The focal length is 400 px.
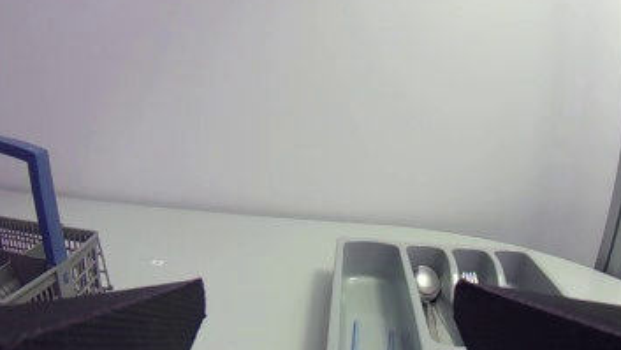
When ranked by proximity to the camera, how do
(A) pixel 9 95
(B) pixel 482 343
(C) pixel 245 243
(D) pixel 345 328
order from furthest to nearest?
(A) pixel 9 95, (C) pixel 245 243, (D) pixel 345 328, (B) pixel 482 343

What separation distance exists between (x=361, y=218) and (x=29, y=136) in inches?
32.67

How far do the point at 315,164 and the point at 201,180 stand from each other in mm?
242

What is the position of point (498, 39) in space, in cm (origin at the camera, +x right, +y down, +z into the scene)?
(38.6, -28.5, 73.1)

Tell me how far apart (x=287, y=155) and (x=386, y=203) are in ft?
0.735

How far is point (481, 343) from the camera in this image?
82mm

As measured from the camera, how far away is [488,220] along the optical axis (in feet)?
2.667

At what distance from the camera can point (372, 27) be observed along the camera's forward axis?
0.741 meters

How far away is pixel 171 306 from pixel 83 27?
2.980ft

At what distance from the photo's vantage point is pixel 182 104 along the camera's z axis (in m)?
0.787

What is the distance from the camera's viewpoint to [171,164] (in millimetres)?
814

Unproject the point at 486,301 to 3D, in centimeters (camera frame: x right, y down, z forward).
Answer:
(4.0, 2.9, 8.2)

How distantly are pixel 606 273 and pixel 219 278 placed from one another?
68.0 cm

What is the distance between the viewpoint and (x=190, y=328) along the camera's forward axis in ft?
0.292

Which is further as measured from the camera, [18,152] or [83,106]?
[83,106]

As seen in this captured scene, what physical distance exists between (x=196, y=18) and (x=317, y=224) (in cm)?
48.4

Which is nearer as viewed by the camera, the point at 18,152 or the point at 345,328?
the point at 18,152

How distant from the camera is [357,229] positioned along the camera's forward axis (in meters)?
0.768

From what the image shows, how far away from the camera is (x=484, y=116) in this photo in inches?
30.23

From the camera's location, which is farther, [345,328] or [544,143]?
[544,143]

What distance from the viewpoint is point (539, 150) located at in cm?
77.4

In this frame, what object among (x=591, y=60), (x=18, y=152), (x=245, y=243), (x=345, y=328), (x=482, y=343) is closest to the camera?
(x=482, y=343)

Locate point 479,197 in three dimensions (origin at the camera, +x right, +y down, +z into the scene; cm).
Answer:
(36.1, 4.8, 80.4)
